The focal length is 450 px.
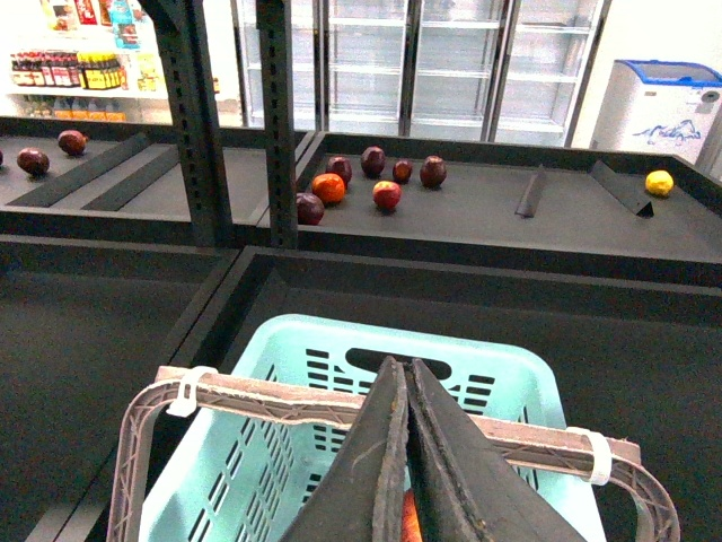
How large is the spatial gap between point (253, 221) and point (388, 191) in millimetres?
437

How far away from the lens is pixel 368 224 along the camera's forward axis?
117.0cm

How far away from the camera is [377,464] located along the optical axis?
0.07 meters

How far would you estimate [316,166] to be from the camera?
4.778ft

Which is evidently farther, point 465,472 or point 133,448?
point 133,448

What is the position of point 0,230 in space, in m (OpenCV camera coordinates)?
(-0.810, -0.102, 1.002)

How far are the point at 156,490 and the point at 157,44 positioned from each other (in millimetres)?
654

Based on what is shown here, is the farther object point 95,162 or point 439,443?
point 95,162

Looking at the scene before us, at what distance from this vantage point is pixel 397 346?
46.1cm

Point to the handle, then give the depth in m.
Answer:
[282,399], 0.239 m

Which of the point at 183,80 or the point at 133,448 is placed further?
the point at 183,80

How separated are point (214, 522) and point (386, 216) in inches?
37.14

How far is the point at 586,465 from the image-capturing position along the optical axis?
216mm

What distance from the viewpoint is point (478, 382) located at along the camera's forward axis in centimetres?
46.8

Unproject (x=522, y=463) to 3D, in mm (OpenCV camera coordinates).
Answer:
(79, 92, 219)

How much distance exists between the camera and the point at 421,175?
1.40 m

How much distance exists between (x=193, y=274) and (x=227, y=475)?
56.1cm

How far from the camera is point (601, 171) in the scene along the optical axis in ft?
4.79
